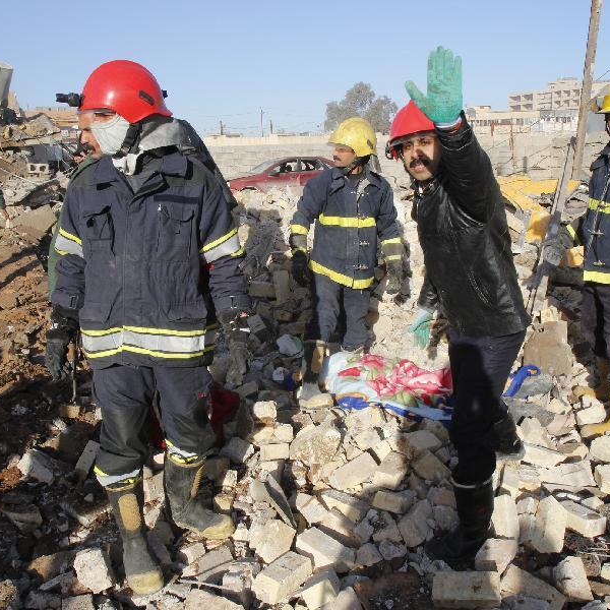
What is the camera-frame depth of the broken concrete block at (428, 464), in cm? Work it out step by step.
Edges: (418, 455), (441, 481)
Physical span across the view ≈ 19.5 cm
Apparent span = √((441 - 418)² + (481 - 455)²) = 35 px
Focal length ≈ 590 px
Depth = focal length · physical span / apparent span = 590 · 19.5 / 35 = 328.7 cm
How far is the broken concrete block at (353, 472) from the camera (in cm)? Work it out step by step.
Edges: (331, 487), (375, 460)
Physical span across the view ≈ 28.9 cm
Apparent span = √((375 - 331)² + (487 - 460)²) = 52 px
Depth = focal length · physical span / apparent span = 590 · 28.9 / 52 = 327.9 cm
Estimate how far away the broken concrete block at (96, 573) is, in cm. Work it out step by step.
Edges: (88, 548), (99, 593)
Physical span across the view ≈ 20.9 cm
Apparent span = √((99 - 88)² + (593 - 548)²) = 46 px
Depth = focal length · physical span / apparent span = 590 · 20.9 / 46 = 268.1 cm
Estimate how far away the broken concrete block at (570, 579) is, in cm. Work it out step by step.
Edges: (565, 557), (580, 602)
Physical span across the view ≈ 20.3 cm
Apparent span = √((580 - 565)² + (602 - 557)²) = 47 px
Depth = focal length · physical span / apparent span = 590 · 20.3 / 47 = 254.8 cm
